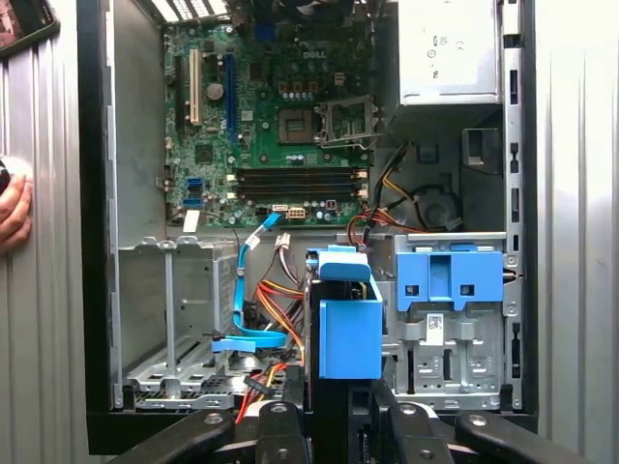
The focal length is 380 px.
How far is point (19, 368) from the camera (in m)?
0.488
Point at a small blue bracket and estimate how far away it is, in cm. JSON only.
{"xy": [458, 275], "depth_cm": 29.5}
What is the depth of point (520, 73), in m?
0.294
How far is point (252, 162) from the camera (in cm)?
45.4
